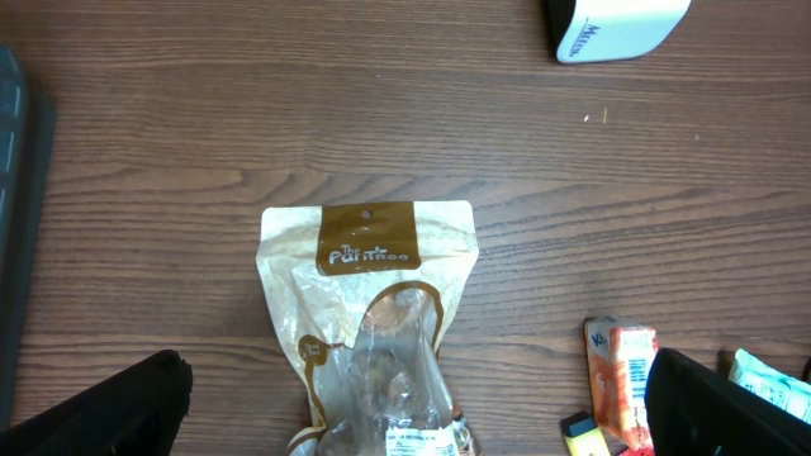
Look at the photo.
In the camera picture, the jaws need to travel toward the white label at (412, 437) by going down.
Relative to my fingers, the brown snack pouch at (364, 265) is on my left.
The forward distance from the fingertips along the approach axis to the brown snack pouch at (364, 265) is 16.5cm.
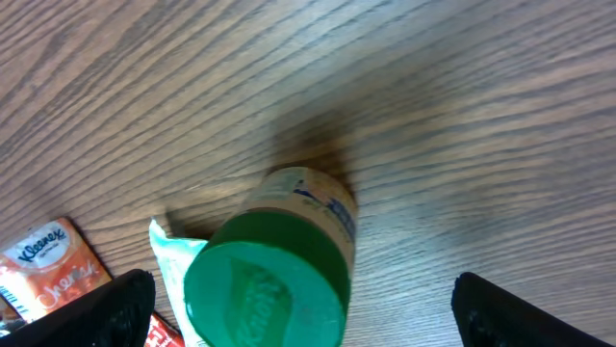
Relative to my fingers, the pale green crinkled plastic packet is on my left.
The forward distance from the fingertips along the approach axis to the pale green crinkled plastic packet is 8.0cm.
